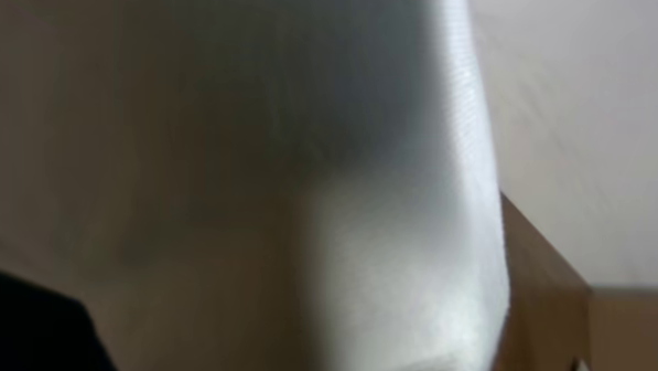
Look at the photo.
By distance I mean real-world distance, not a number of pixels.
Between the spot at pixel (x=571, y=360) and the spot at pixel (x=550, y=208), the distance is 42.8 centimeters.
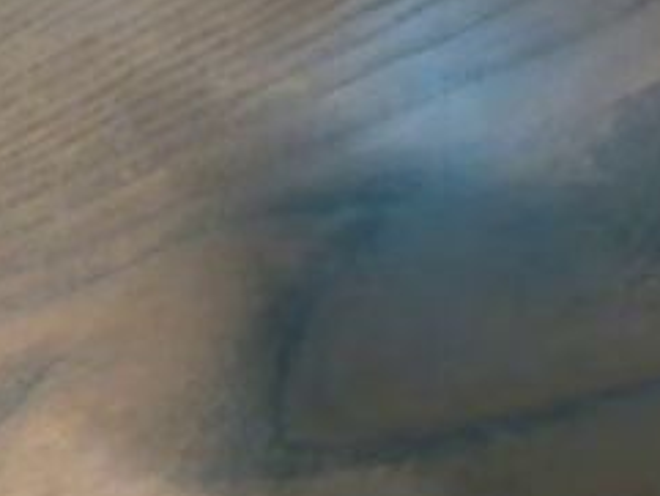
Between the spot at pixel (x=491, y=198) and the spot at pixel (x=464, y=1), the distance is 4.7 centimeters.
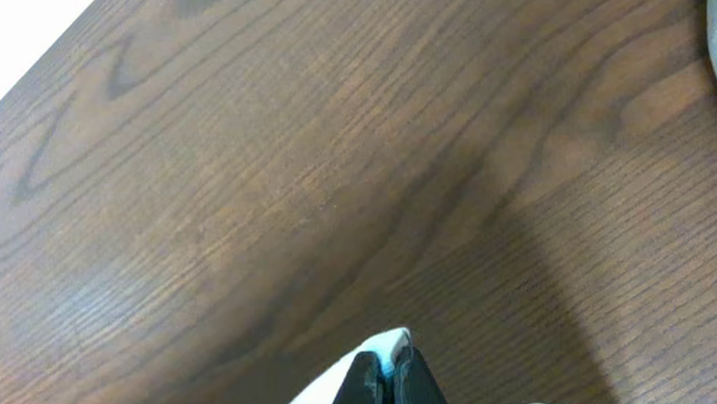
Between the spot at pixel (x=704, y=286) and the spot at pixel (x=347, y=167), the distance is 19.1 centimeters.
